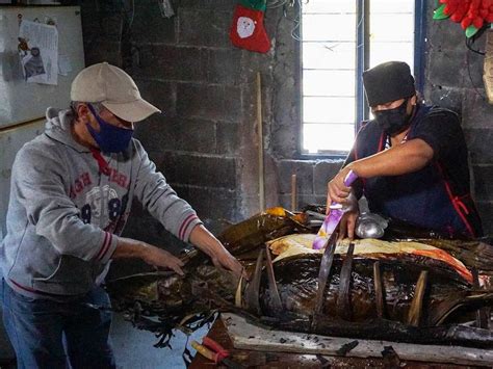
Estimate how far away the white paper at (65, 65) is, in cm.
413.3
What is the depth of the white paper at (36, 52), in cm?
385.0
